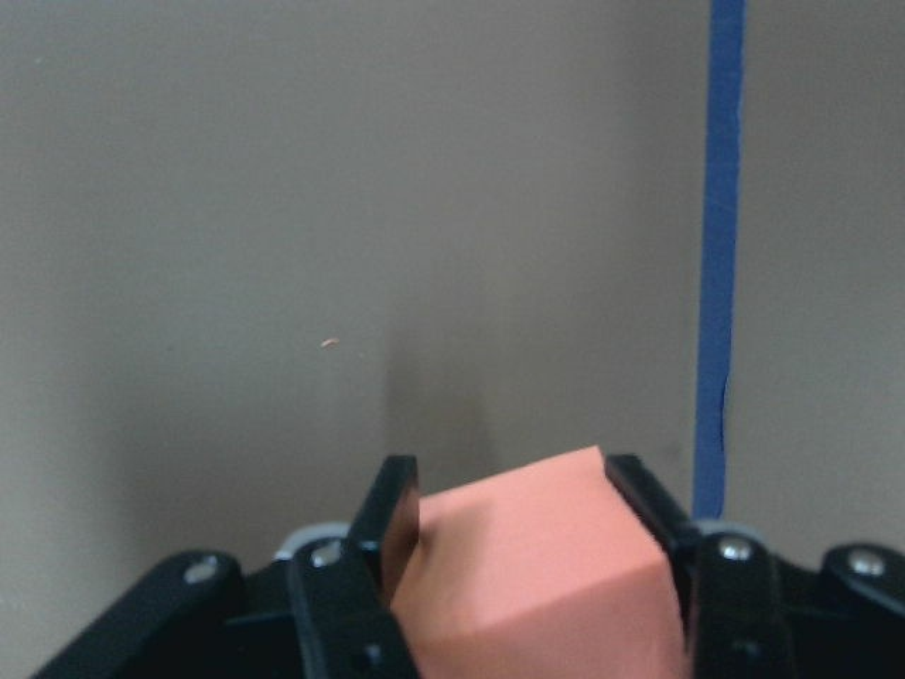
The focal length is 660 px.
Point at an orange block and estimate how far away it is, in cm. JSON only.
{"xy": [535, 579], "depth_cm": 11.5}
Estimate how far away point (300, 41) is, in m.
0.175
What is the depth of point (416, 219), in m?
0.183
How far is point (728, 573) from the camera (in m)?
0.095
